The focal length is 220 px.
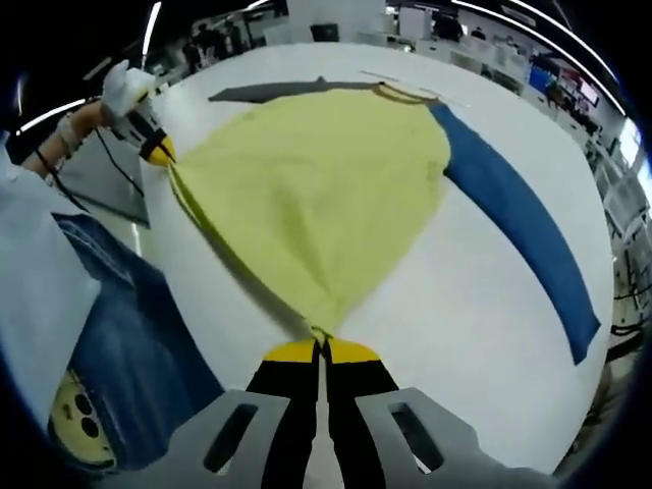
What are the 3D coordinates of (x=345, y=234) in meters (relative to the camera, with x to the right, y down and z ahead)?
(0.018, -0.008, 0.166)

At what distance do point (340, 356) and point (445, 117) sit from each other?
36.7 centimetres

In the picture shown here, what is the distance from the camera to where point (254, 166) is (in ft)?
0.717

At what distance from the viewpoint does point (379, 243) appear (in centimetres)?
16.4

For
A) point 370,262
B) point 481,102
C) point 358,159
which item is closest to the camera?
point 370,262

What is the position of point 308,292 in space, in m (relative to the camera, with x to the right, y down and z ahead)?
(-0.010, 0.033, 0.148)

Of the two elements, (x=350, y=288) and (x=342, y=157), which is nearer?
(x=350, y=288)

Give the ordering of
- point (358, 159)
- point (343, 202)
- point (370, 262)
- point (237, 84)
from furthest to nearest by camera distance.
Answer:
point (237, 84)
point (358, 159)
point (343, 202)
point (370, 262)

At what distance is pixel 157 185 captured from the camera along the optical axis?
10.29 inches

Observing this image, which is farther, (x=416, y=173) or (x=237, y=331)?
(x=416, y=173)

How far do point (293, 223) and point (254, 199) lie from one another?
0.056m

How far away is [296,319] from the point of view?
0.143 meters

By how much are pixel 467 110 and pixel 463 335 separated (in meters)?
0.421

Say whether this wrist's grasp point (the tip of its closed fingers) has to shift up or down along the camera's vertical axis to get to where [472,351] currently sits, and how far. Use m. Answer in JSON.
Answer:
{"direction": "down", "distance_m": 0.022}

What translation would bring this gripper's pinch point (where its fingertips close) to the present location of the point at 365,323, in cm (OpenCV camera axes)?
(1.8, -0.2, 1.0)

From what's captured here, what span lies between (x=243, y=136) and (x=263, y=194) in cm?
13.8

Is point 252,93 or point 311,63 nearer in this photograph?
point 252,93

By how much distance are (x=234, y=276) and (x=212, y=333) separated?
5.1 cm

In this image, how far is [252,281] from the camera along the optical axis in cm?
16.2

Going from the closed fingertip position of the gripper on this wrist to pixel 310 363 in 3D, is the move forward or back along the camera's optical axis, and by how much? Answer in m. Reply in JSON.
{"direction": "back", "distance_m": 0.041}

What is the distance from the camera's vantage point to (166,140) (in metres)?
0.255

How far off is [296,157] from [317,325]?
16.5cm

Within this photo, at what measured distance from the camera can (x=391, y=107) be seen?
0.281 metres

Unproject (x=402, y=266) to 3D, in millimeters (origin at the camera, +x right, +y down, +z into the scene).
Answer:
(61, 16, 156)

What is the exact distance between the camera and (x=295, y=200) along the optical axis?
18.0 cm

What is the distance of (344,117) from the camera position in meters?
0.265

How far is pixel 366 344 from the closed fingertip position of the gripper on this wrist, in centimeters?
2.1
